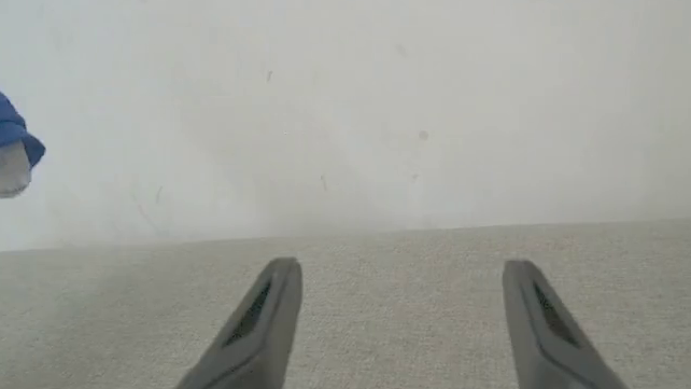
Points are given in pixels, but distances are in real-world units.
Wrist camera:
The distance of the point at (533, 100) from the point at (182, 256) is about 36.0 cm.
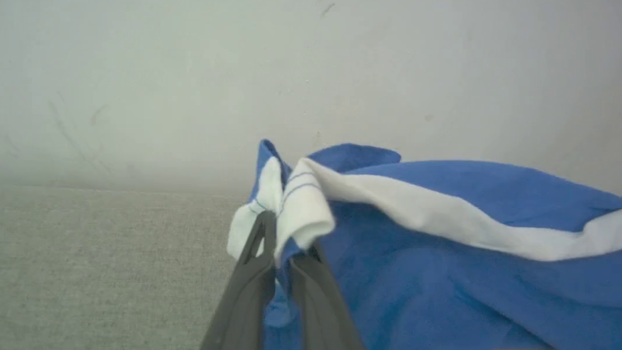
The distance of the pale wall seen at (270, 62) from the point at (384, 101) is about 12.8 cm.
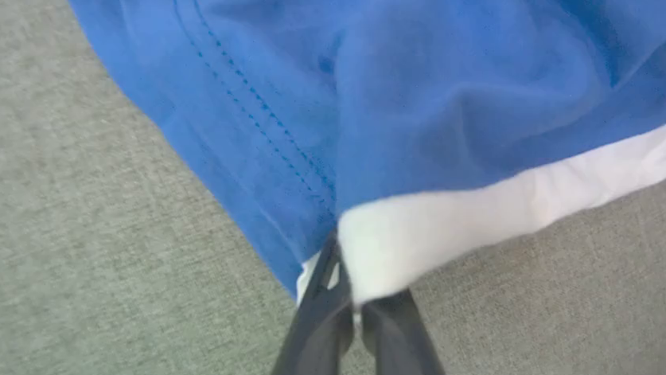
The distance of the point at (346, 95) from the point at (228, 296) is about 6.1 cm.
